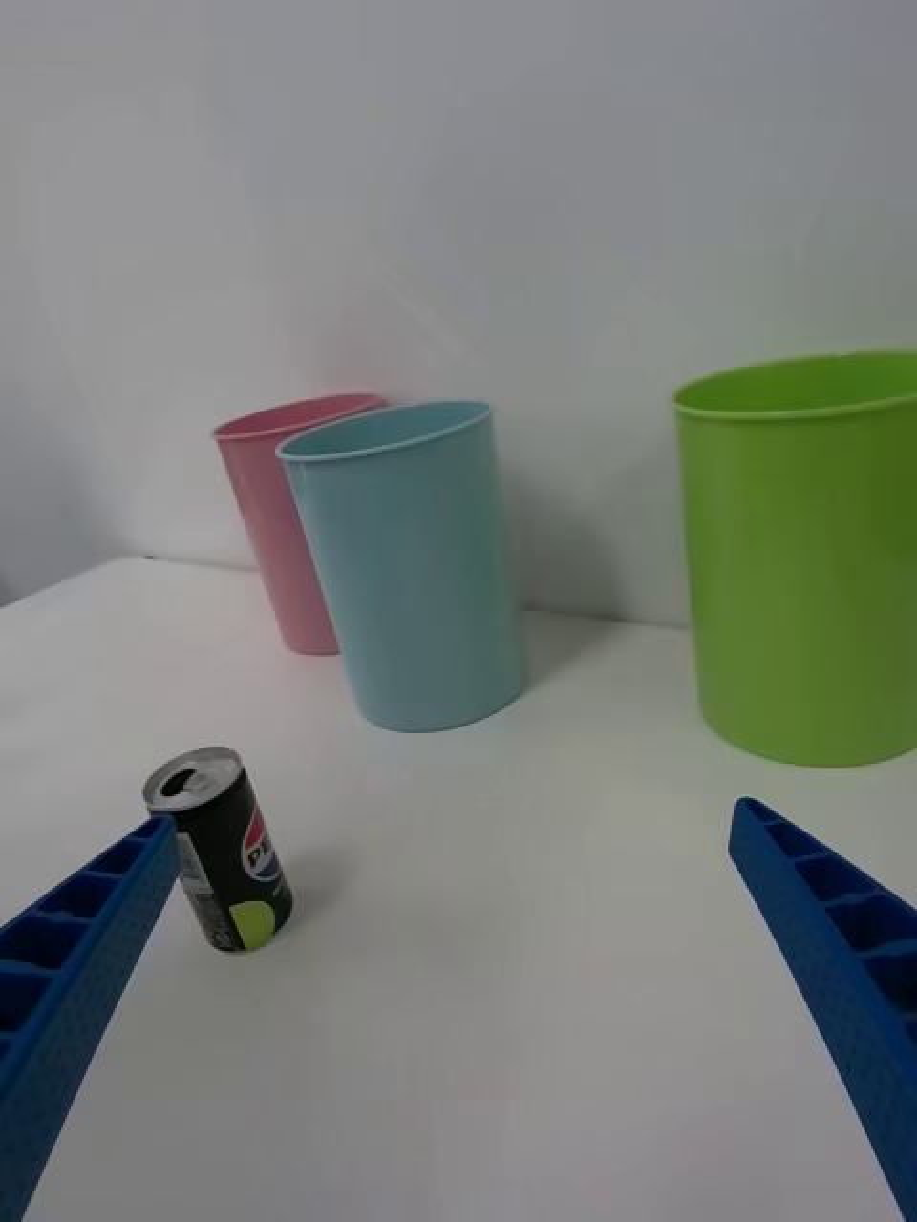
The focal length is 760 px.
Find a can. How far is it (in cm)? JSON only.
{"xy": [218, 848], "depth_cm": 38.4}
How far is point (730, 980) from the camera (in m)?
0.345
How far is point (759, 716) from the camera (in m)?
0.474
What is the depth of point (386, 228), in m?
0.662
